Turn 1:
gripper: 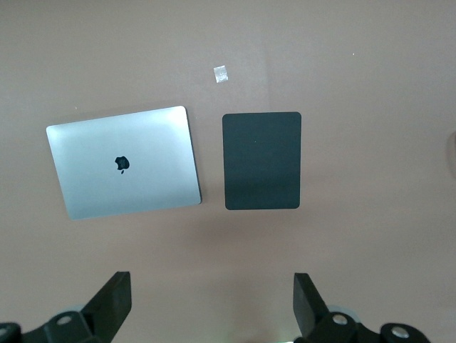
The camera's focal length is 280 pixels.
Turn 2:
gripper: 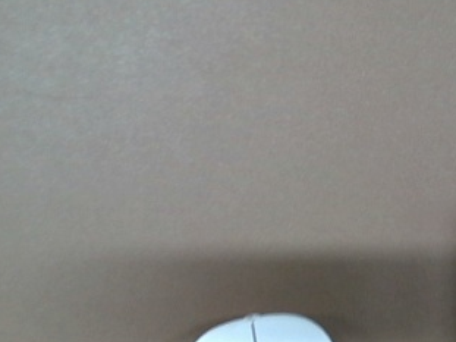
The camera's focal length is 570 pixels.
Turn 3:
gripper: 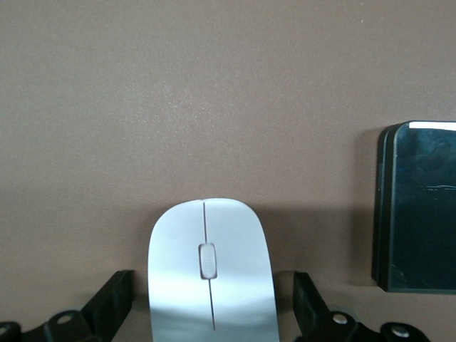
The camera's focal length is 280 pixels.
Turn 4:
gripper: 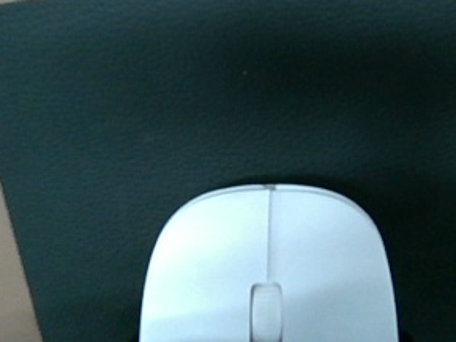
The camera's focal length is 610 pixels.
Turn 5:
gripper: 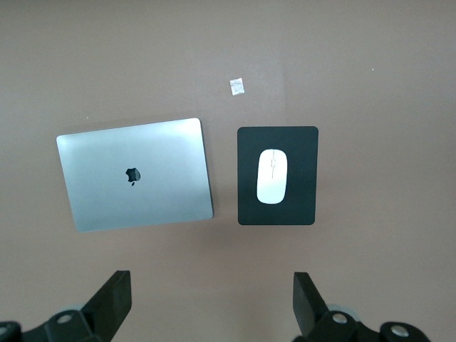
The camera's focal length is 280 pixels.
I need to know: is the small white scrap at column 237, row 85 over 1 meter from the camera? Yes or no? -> No
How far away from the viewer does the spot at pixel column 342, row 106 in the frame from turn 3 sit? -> 0.138 meters
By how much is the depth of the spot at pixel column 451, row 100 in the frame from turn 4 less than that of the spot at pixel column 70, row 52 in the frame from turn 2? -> 0.057 meters
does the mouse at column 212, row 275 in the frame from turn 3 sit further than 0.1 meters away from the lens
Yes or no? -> Yes
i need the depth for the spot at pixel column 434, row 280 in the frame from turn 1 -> 0.627 meters
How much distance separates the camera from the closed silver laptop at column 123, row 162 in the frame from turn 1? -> 0.588 meters
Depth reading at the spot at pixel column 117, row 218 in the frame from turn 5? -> 0.592 meters
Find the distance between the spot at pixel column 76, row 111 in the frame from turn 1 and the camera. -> 0.577 meters
